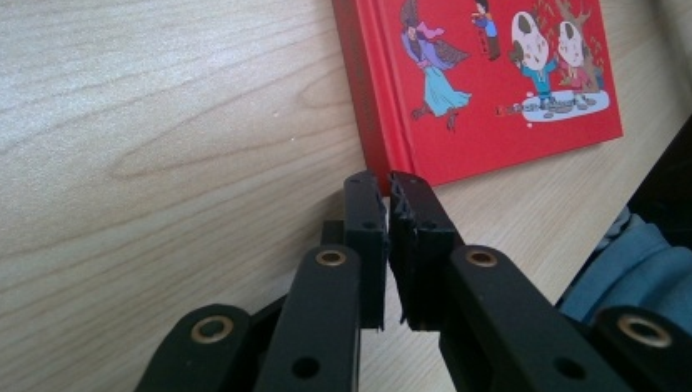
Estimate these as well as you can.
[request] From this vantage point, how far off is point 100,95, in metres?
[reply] 0.076 metres
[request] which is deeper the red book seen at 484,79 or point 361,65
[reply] The red book seen at 484,79
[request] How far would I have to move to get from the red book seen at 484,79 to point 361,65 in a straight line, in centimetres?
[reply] 5.4 centimetres
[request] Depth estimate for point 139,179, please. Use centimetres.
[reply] 7.9 centimetres
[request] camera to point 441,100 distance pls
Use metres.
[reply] 0.121 metres
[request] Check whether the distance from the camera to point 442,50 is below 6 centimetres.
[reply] Nope
